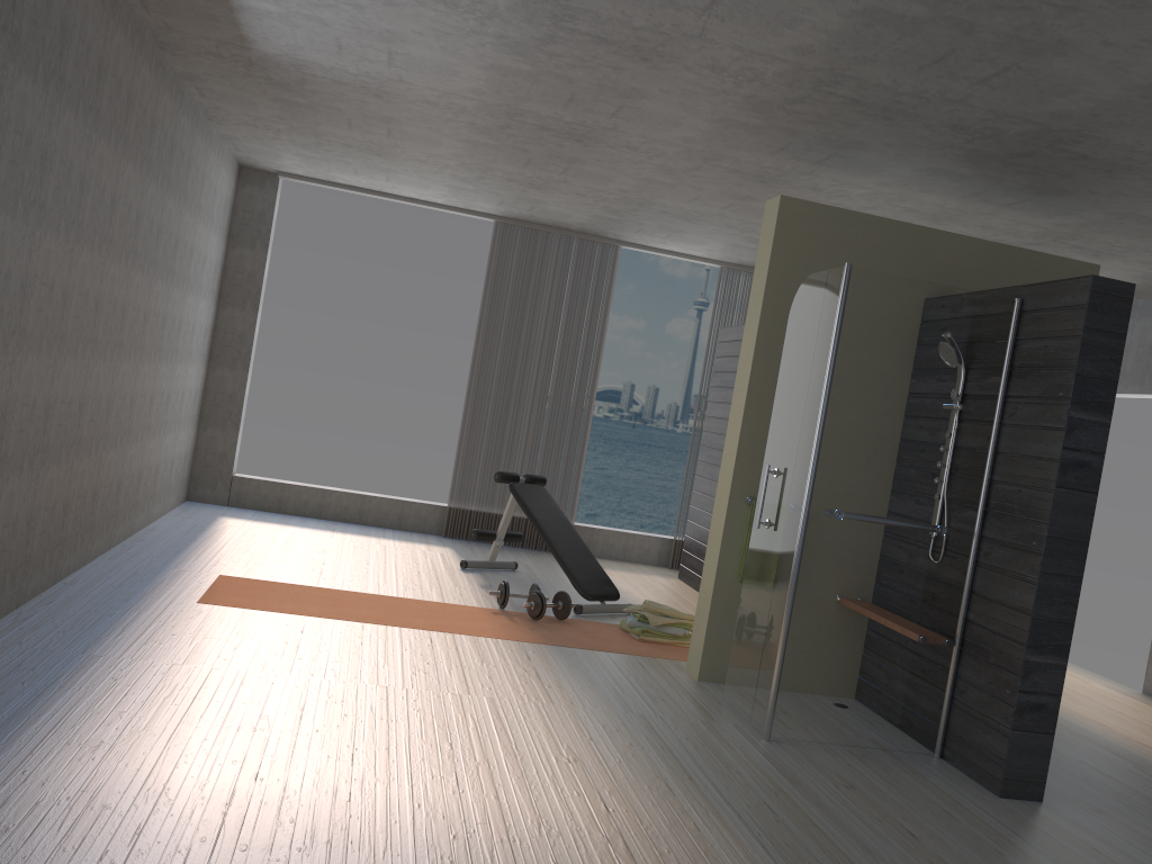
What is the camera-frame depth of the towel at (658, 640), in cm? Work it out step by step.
Edges: (632, 636), (690, 638)
Physical size parallel to the image plane ≈ 34.7 cm
Apparent size = √((690 - 632)² + (638 - 636)²) = 58 px
Focal length ≈ 1000 px
Distance from the camera = focal length · physical size / apparent size = 1000 · 34.7 / 58 = 598.3 cm
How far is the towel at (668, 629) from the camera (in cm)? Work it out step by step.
Edges: (621, 622), (691, 632)
Physical size parallel to the image plane ≈ 42.1 cm
Apparent size = √((691 - 621)² + (632 - 622)²) = 71 px
Distance from the camera = focal length · physical size / apparent size = 1000 · 42.1 / 71 = 593.0 cm
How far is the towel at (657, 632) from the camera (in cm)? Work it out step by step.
Edges: (619, 623), (689, 640)
Physical size parallel to the image plane ≈ 43.1 cm
Apparent size = √((689 - 619)² + (640 - 623)²) = 72 px
Distance from the camera = focal length · physical size / apparent size = 1000 · 43.1 / 72 = 598.6 cm
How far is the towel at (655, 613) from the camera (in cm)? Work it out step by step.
Edges: (624, 608), (691, 628)
Physical size parallel to the image plane ≈ 41.5 cm
Apparent size = √((691 - 624)² + (628 - 608)²) = 70 px
Distance from the camera = focal length · physical size / apparent size = 1000 · 41.5 / 70 = 592.9 cm
